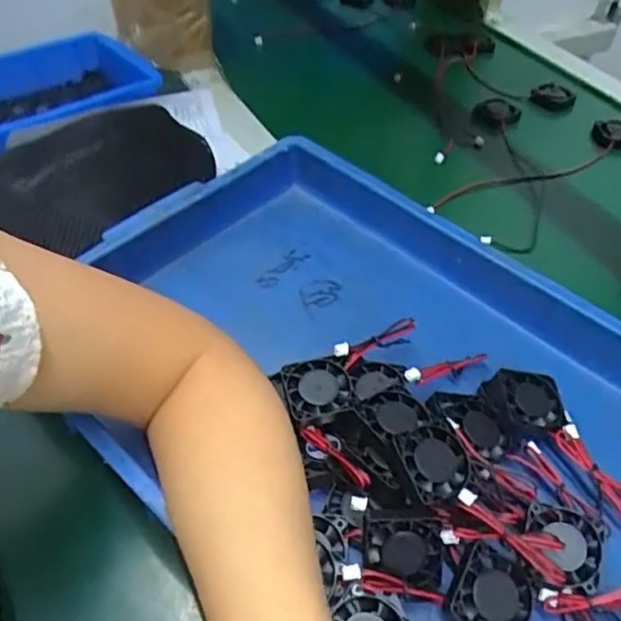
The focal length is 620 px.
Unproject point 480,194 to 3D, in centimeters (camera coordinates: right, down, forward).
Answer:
(17.0, -11.6, 62.3)

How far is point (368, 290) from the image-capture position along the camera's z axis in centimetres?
47.5

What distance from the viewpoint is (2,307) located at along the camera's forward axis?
0.232 m

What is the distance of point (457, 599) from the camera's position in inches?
11.93

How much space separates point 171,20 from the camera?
690 mm

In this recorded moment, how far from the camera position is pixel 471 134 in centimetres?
70.3

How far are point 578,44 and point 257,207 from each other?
94.2 cm

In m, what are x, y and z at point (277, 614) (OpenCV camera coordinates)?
(-0.012, 0.111, 0.226)

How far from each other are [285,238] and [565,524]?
286 millimetres

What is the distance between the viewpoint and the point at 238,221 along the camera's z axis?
502 millimetres

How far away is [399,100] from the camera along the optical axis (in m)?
0.789

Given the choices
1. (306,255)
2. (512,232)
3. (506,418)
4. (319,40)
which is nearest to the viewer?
(506,418)

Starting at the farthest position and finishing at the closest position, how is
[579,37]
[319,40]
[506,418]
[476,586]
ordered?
[579,37], [319,40], [506,418], [476,586]

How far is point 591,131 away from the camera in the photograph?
27.76 inches

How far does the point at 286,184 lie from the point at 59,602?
34.7cm

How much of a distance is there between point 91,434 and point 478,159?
504 mm

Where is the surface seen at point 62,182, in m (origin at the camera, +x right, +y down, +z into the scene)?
(-0.187, -0.096, 0.469)

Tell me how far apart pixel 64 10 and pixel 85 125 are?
25.2 centimetres

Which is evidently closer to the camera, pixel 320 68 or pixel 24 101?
pixel 24 101

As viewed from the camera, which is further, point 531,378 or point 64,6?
point 64,6

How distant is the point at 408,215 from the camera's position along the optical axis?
0.480 meters

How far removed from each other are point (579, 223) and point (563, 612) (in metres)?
0.387

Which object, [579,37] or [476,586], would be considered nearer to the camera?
[476,586]
